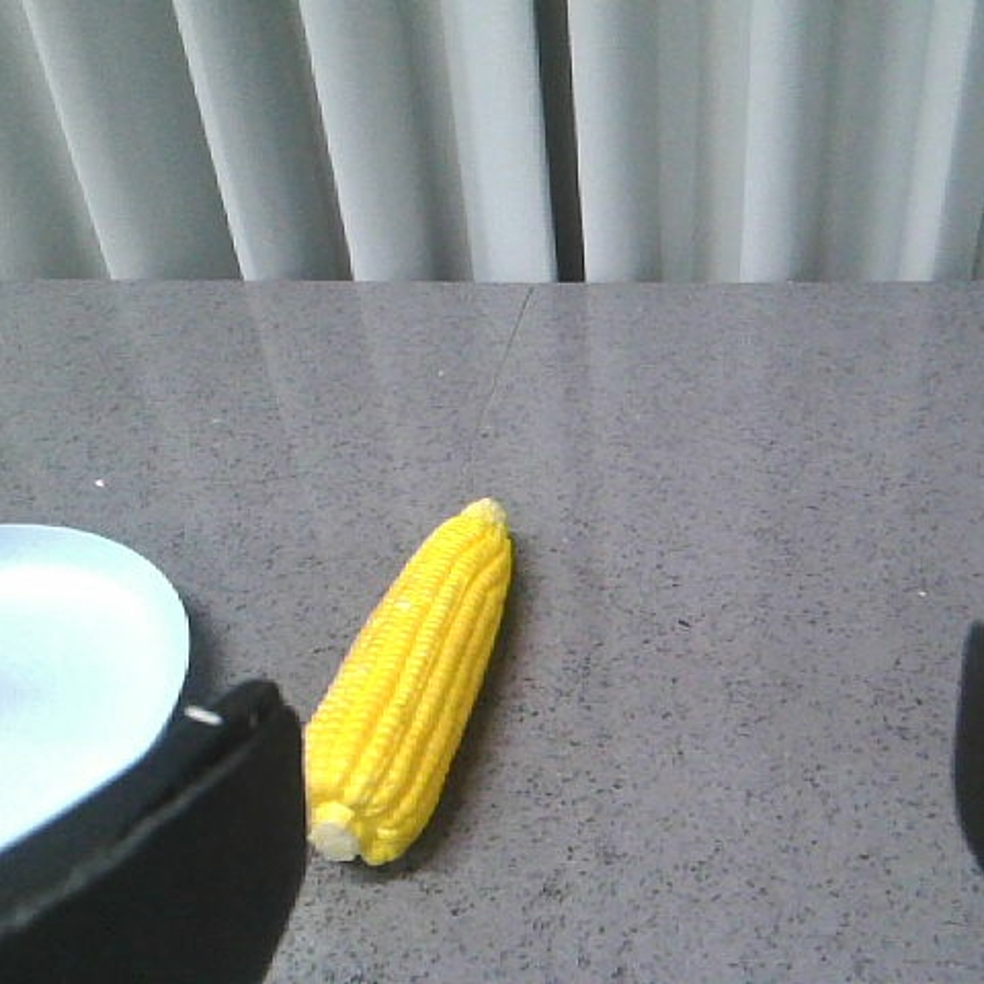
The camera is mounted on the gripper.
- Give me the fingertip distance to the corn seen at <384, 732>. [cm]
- approx. 23.7 centimeters
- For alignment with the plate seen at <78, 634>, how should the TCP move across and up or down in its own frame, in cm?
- 23.7 centimeters left; 15.0 centimeters down
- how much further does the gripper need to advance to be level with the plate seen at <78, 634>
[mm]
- approx. 286 millimeters
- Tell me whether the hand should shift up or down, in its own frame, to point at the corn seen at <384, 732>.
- down
